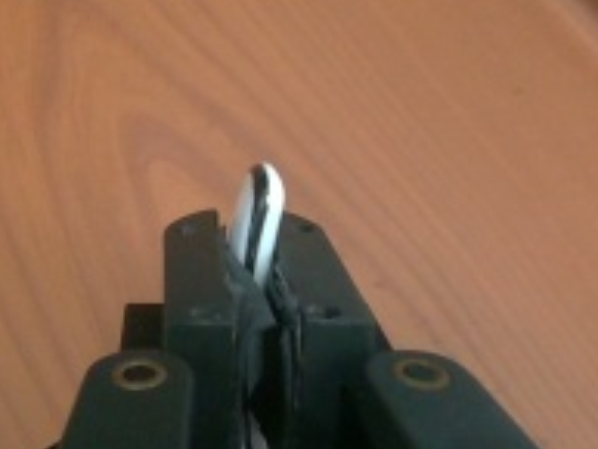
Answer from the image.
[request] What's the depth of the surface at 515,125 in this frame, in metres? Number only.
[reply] 0.182
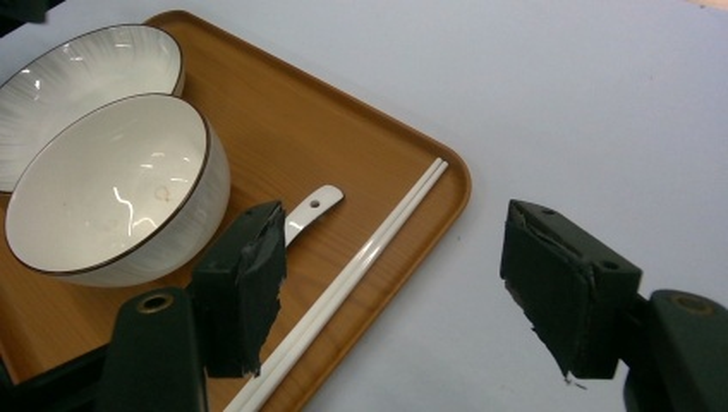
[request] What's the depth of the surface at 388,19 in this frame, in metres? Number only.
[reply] 0.333
